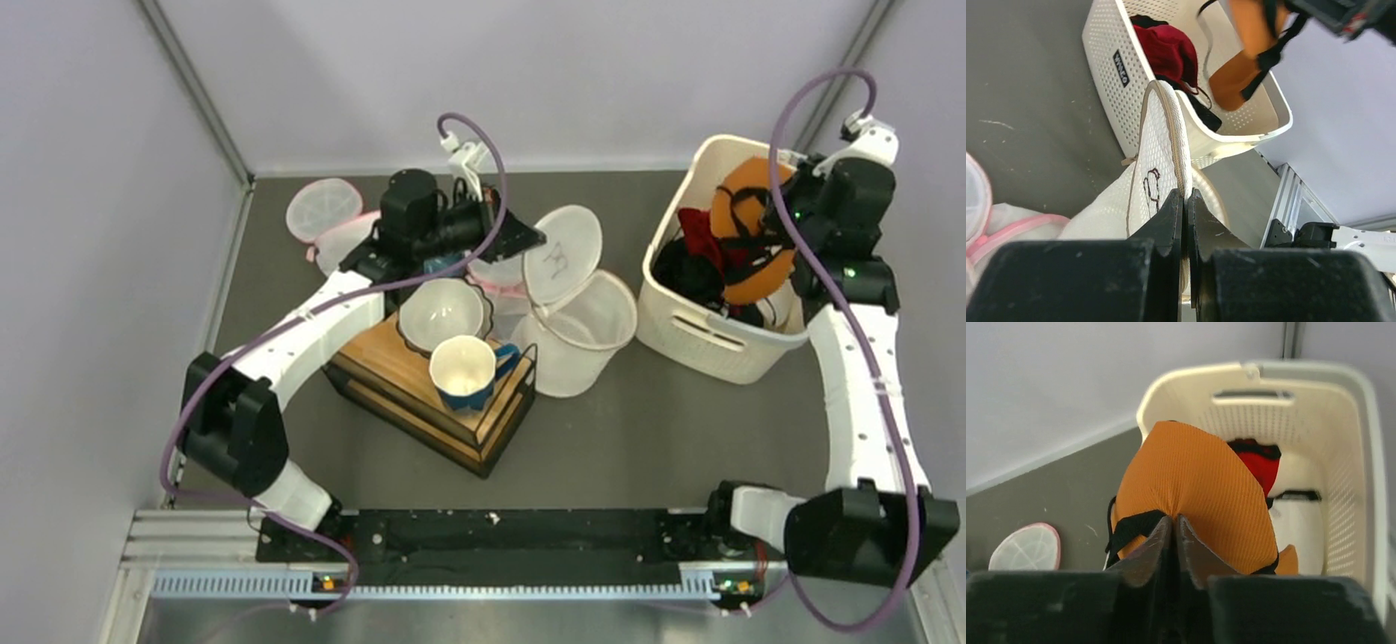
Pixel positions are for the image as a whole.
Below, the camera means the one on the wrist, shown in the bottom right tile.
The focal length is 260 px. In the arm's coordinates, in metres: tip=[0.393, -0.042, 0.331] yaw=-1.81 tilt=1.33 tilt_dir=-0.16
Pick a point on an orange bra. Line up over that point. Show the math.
Orange bra: pixel (1195, 489)
Going straight down, the gripper lands at: (1234, 579)
Offset right in the image ≈ 0.012 m (measured in the arm's xy plane; from this camera angle, the point appears left of the landing spot)
Offset up in the image ≈ 0.018 m
Image right, in the arm's axes = (cos(yaw), sin(yaw)) = (cos(-1.81), sin(-1.81)) = (-0.237, -0.972)
Image up, in the arm's axes = (-sin(yaw), cos(yaw)) = (0.972, -0.237)
Move = offset right · image right + offset up · image up = 0.012 · (-0.237, -0.972) + 0.018 · (0.972, -0.237) = (0.015, -0.016) m
Goal = tip + move = (0.393, -0.042) + (0.015, -0.016) = (0.408, -0.058) m
Length of the move = √(0.015² + (-0.016)²) = 0.022 m
Lined up already (within 0.02 m)? 0.022 ≥ 0.02, so no
